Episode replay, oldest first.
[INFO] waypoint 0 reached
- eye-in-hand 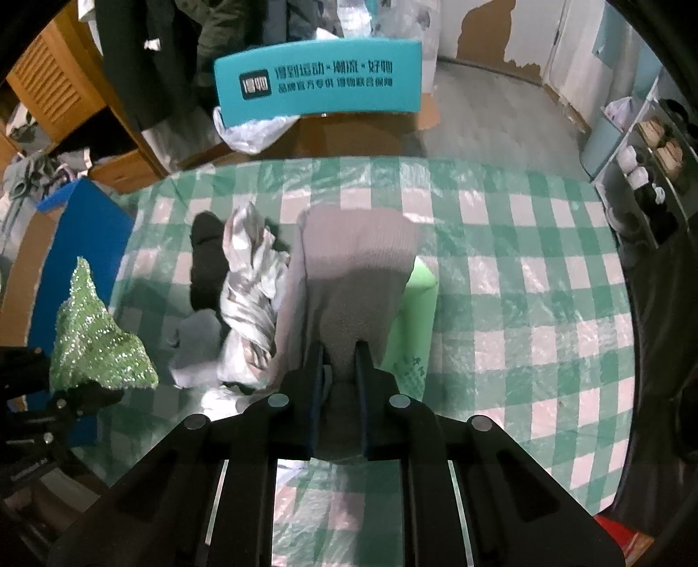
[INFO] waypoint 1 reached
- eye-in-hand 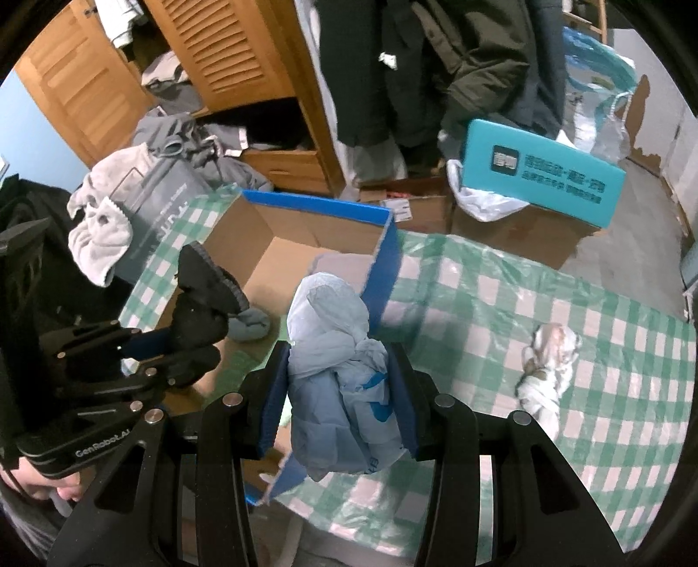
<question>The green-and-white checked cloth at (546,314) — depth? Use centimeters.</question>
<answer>26.8 cm.</answer>
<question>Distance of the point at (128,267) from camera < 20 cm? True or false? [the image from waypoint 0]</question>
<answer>False.</answer>
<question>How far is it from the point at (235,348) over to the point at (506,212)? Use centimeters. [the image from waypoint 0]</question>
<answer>27.9 cm.</answer>
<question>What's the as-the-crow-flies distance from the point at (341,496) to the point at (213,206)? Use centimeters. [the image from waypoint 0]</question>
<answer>30.9 cm.</answer>
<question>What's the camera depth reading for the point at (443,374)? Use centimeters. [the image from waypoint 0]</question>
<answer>20.1 cm.</answer>
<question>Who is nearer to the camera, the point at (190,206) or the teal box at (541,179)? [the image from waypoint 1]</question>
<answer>The teal box at (541,179).</answer>
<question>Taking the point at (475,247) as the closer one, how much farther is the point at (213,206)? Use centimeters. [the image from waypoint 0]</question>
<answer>3.8 cm.</answer>
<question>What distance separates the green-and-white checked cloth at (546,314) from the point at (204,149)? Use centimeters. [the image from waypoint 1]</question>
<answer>106.9 cm.</answer>
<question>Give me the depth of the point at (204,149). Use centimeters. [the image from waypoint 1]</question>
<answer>81.5 cm.</answer>
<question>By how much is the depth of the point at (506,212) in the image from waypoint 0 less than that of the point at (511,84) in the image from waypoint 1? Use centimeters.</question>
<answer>4.5 cm.</answer>
